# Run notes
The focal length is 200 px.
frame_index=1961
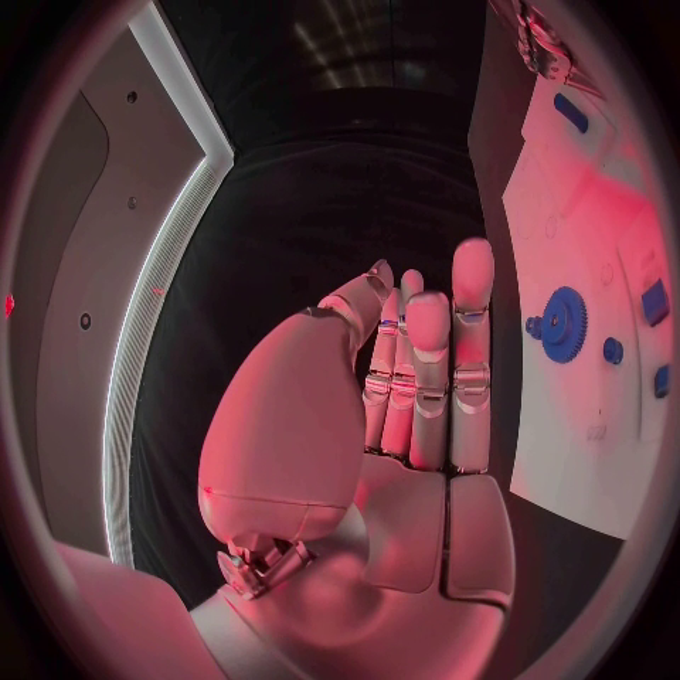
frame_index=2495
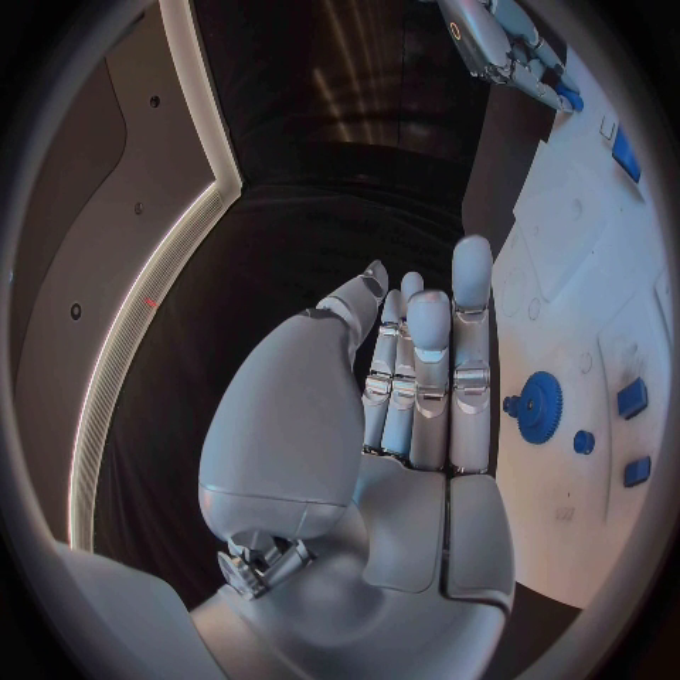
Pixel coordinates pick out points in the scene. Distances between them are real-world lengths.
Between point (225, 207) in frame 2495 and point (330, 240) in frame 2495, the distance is 96 cm.
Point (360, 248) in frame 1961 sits 71 cm from the camera.
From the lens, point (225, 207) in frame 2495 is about 117 cm away.
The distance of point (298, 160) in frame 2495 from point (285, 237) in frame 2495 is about 51 cm.
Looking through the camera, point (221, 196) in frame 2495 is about 110 cm away.
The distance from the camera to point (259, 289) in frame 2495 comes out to 83 cm.
